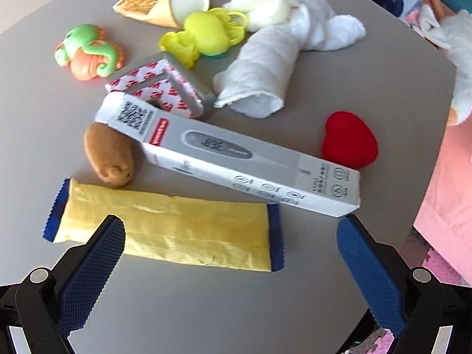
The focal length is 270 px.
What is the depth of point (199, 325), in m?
0.137
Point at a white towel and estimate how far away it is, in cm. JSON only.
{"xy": [254, 84], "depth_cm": 17.0}
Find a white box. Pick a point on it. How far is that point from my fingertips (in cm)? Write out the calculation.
Where the fingertips would meet: pixel (231, 220), depth ~ 13.1 cm
White box: pixel (203, 151), depth ~ 16.4 cm
Forward = object depth - fingertip depth = 16.4 - 13.1 = 3.3 cm
Right of the fingertips ~ -1.7 cm
Down from the fingertips ~ -3.4 cm
Total distance = sqrt(forward**2 + right**2 + down**2) = sqrt(3.3**2 + (-1.7)**2 + (-3.4)**2) = 5.0 cm
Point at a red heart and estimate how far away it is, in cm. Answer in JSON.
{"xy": [349, 145], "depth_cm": 18.3}
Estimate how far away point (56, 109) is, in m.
0.196
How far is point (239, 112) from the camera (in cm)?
21.2
